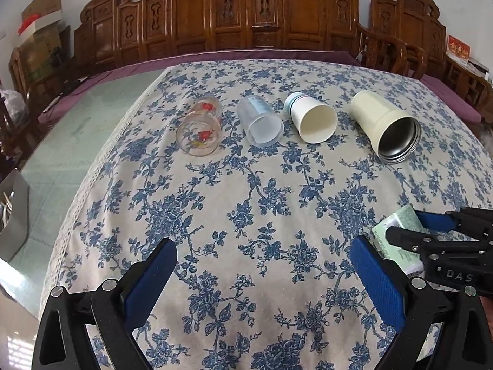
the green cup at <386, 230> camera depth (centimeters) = 18
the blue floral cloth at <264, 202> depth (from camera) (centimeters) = 27
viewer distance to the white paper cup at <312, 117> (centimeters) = 32
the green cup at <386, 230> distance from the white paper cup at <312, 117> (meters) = 0.20
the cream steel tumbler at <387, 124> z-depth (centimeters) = 27
